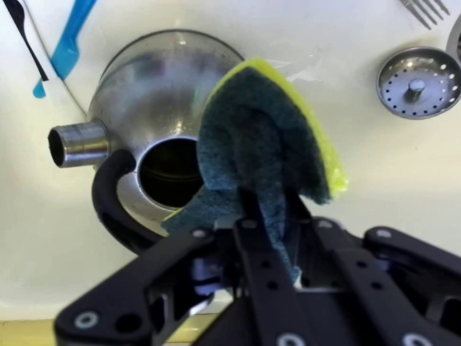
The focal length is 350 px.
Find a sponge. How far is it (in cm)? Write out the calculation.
Position in the image: (227, 149)
Opposite edges: (197, 139), (337, 195)
Size in pixels = √((337 − 197)² + (195 − 139)²) = 151 px
Physical size ≈ 6.2 cm
Distance = focal length × physical size / size in pixels = 350 × 6.2 / 151 = 14.4 cm
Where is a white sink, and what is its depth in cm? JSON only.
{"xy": [395, 164], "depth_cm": 45.4}
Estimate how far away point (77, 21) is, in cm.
34.7
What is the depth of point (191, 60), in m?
0.317
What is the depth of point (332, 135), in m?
0.429
